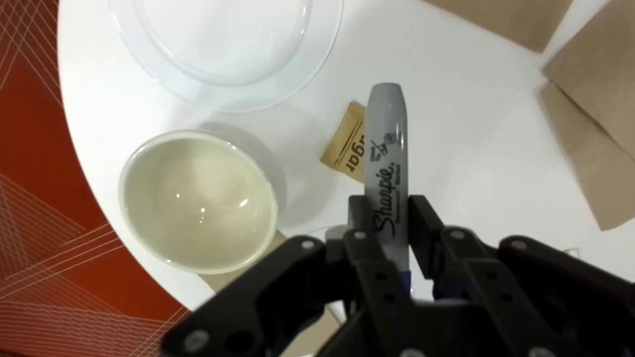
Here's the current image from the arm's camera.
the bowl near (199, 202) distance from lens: 34.8 centimeters
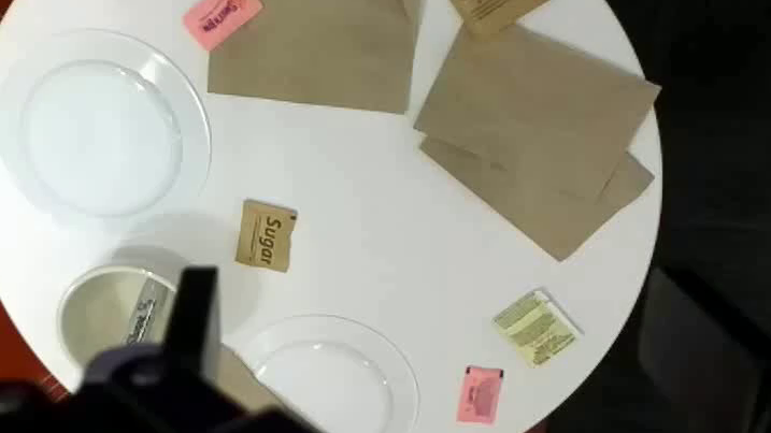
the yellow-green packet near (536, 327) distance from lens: 72.4 centimeters
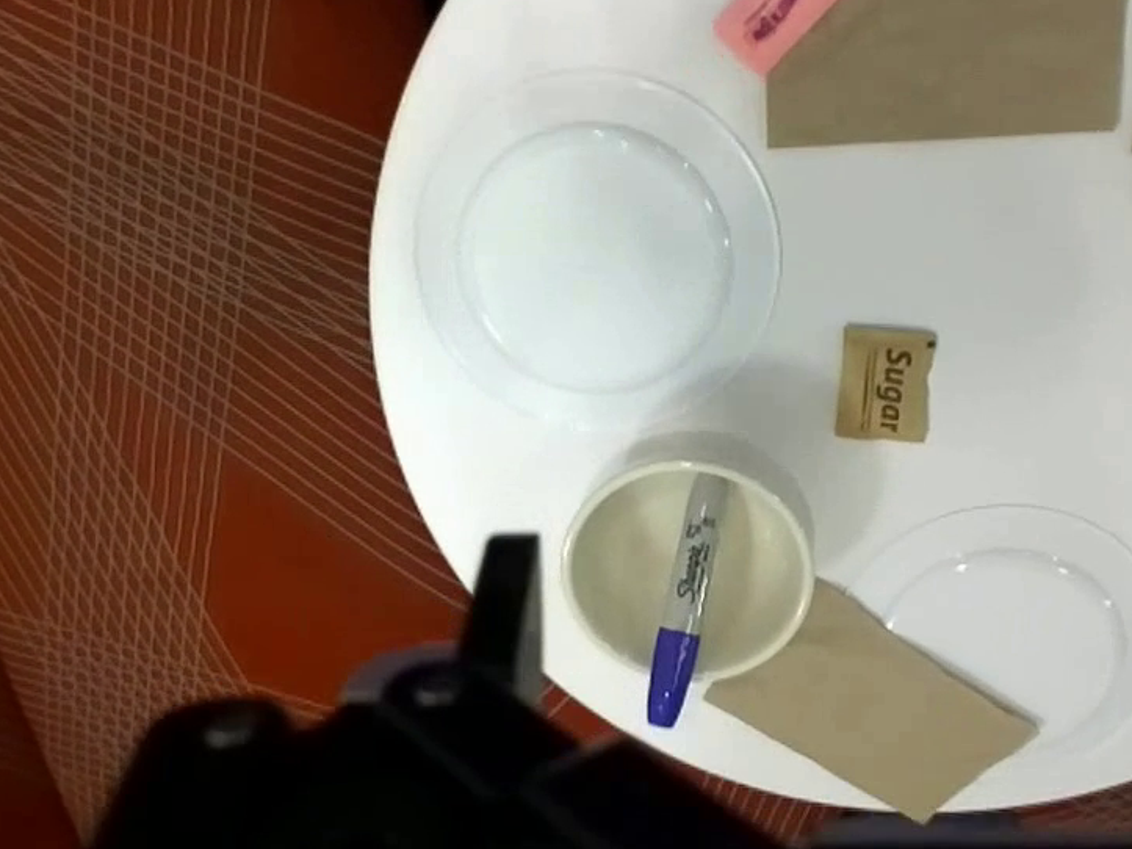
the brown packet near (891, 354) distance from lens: 59.5 centimeters
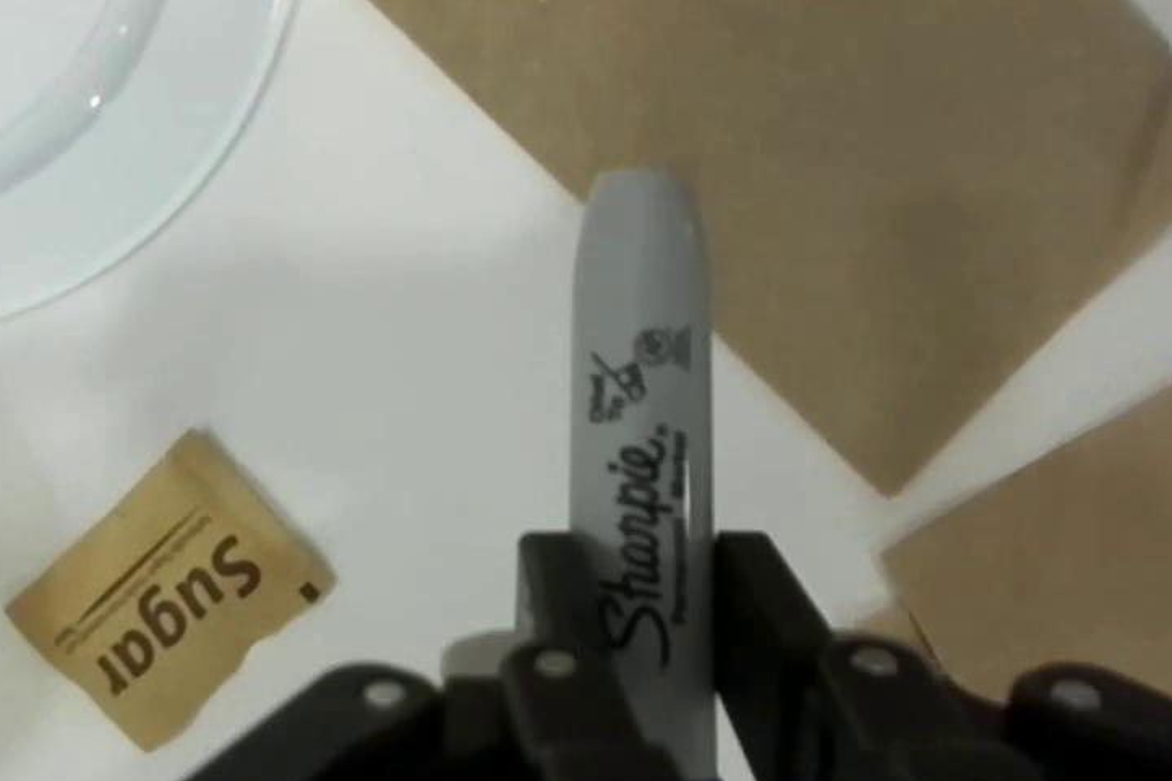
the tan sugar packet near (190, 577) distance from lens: 26.7 centimeters
